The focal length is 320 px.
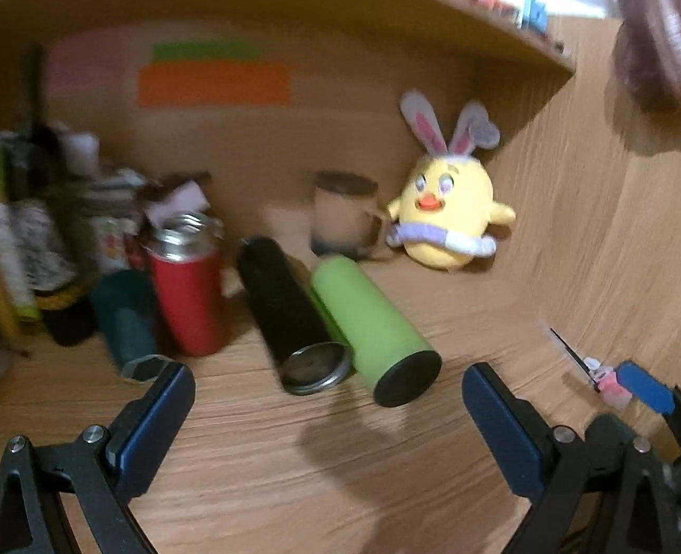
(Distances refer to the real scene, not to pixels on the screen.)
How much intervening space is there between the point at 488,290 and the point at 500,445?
42.8 centimetres

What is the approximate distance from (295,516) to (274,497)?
0.021 meters

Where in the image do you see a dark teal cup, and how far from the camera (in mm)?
(126, 325), 222 mm

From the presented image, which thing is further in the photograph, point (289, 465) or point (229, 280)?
point (229, 280)

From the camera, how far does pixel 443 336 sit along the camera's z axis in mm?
360

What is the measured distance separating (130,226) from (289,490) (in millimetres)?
304

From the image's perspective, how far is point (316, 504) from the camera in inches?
7.12

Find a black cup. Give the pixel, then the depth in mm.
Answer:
[290,320], 261 mm

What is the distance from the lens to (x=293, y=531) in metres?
0.161

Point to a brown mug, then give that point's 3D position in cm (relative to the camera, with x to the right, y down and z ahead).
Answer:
(341,218), at (0.2, -7.9, 42.9)

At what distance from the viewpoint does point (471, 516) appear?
0.175m

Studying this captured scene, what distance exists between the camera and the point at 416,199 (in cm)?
46.5

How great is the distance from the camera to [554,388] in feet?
0.962

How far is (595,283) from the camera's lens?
0.325m

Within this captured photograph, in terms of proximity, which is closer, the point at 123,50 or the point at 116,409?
the point at 116,409

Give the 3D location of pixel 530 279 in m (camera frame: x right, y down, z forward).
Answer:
(0.290, 0.003, 0.430)

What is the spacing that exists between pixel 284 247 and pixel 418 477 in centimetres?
37.8

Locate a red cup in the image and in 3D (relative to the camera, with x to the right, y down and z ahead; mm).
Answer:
(187,291), at (-124, 12, 240)

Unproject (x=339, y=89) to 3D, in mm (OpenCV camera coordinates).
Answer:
(1, -273, 412)

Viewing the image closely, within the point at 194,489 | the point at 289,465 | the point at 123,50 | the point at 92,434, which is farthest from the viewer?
the point at 123,50

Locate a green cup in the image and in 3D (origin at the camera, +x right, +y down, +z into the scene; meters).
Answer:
(370, 330), at (0.026, 0.045, 0.269)

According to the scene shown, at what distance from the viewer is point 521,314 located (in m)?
0.417

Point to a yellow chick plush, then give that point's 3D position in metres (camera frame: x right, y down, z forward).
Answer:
[449, 221], at (0.153, -0.077, 0.429)
